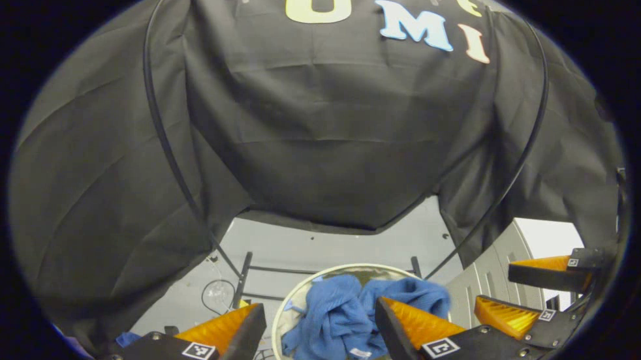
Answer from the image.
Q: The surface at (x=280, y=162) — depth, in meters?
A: Somewhere near 0.906m.
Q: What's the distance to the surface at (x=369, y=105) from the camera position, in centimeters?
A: It's 77.4cm away.
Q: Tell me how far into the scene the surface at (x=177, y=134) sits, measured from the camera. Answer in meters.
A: Somewhere near 0.692m.
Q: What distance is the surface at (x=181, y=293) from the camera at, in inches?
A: Estimated at 26.0in.
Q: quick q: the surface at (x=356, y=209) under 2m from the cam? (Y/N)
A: Y.
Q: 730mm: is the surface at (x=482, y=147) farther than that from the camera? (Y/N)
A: Y.
